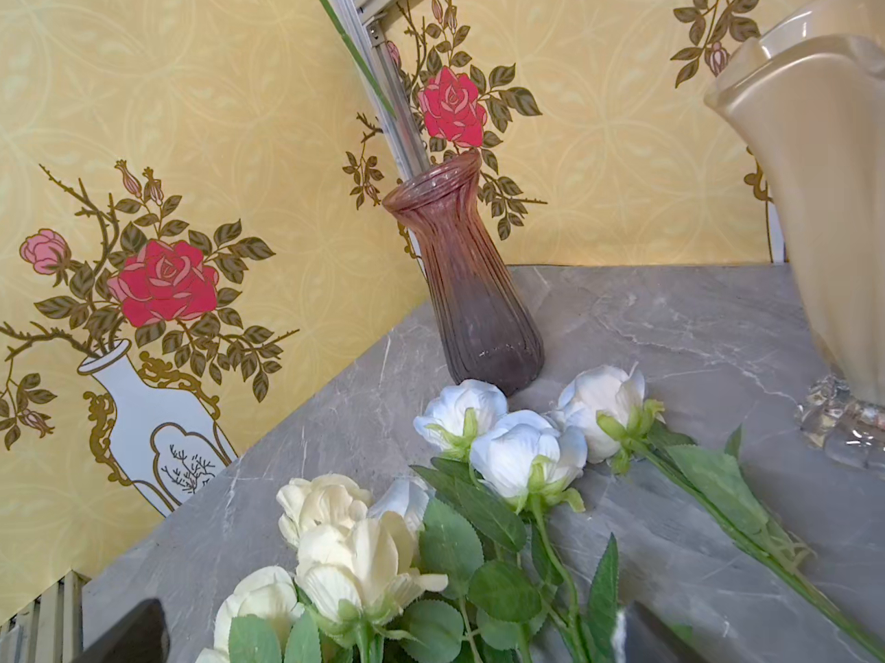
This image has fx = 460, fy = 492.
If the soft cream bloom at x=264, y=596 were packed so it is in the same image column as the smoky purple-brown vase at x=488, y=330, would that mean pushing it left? No
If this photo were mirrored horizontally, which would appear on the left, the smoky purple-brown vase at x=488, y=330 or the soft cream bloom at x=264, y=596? The smoky purple-brown vase
